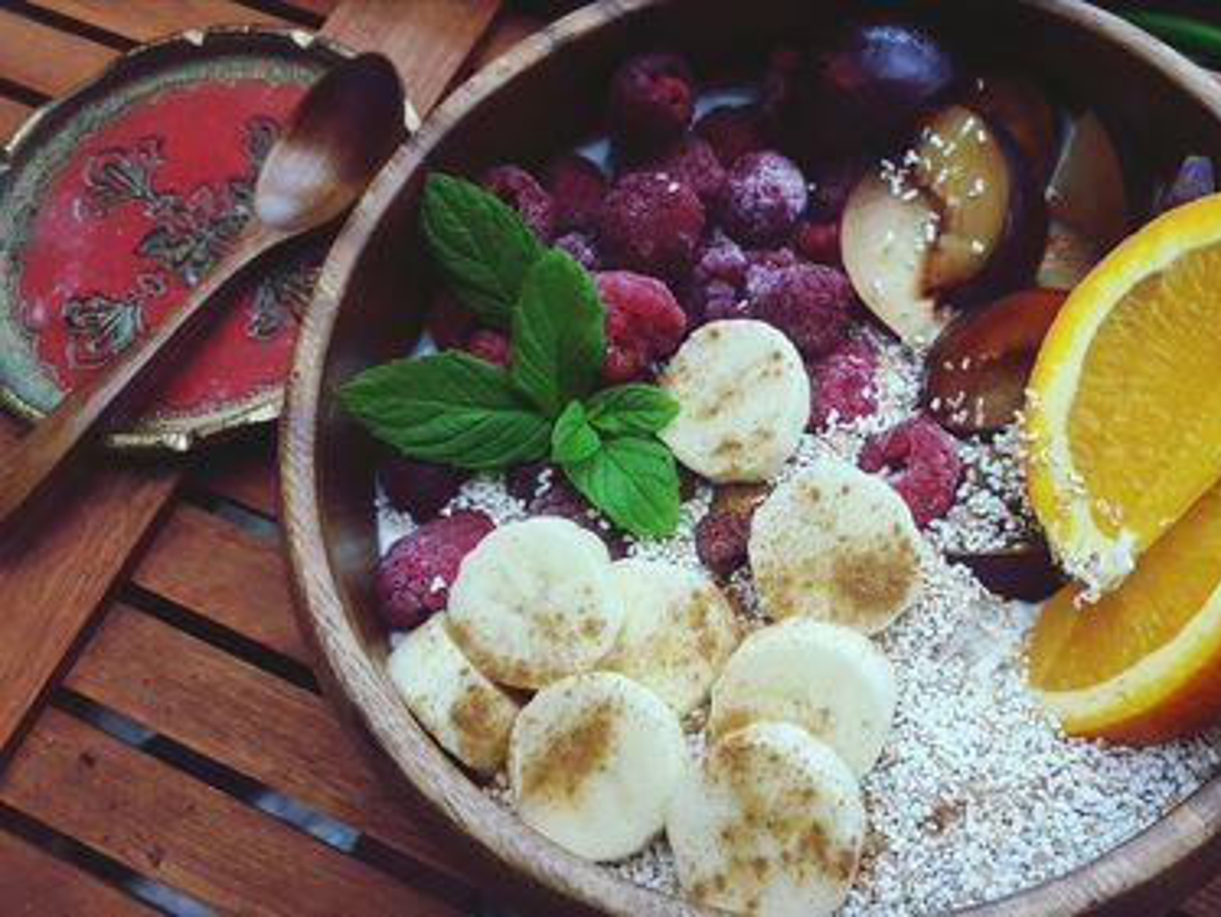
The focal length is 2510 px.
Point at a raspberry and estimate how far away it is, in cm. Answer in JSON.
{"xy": [426, 566], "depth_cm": 41.2}
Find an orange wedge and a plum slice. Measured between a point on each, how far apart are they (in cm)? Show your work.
Orange wedge: pixel (1196, 357), depth ≈ 40.0 cm
Plum slice: pixel (977, 207), depth ≈ 43.3 cm
Gap in the image plane ≈ 4.3 cm
Depth gap = 43.3 - 40.0 = 3.3 cm
Straight-line distance = sqrt(gap in the image plane^2 + depth gap^2) = sqrt(4.3^2 + 3.3^2) = 5.4 cm
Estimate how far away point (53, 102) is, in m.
0.483
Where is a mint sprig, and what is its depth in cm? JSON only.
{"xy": [533, 376], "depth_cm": 41.8}
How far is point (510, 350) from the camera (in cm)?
42.7
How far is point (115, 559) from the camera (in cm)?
44.6
